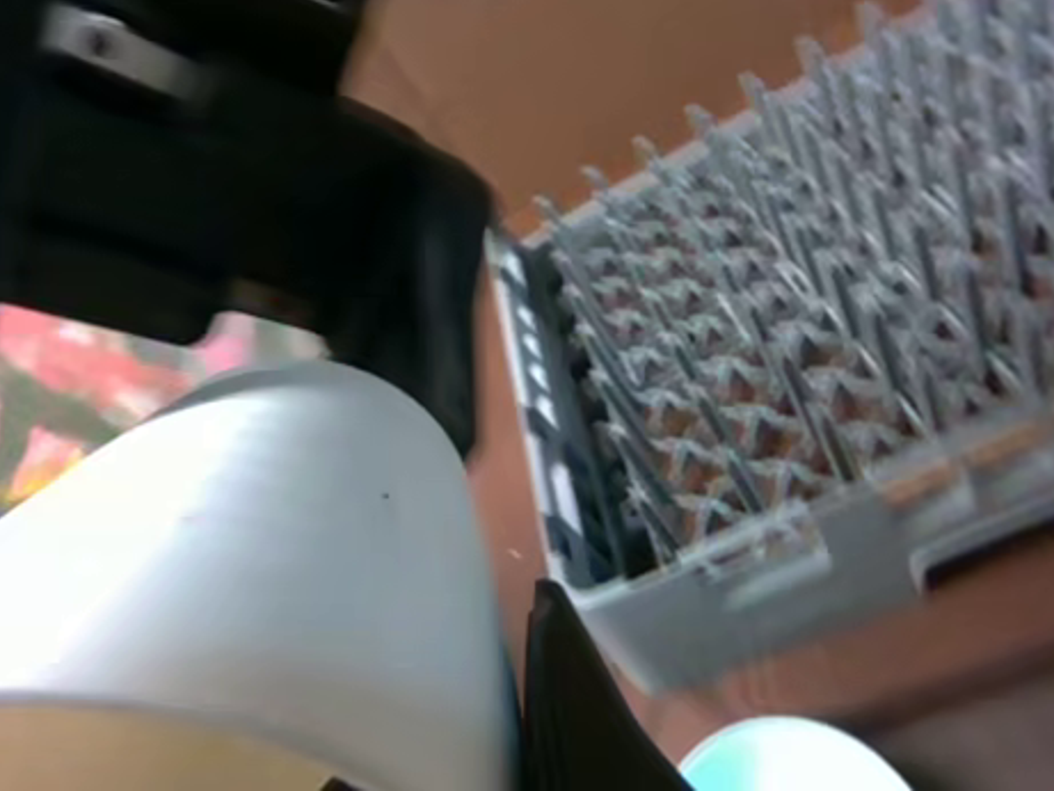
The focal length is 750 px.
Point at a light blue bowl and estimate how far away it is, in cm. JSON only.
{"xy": [776, 753], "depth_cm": 29.6}
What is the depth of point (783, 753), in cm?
29.4
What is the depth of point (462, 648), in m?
0.076
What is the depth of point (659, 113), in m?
0.825
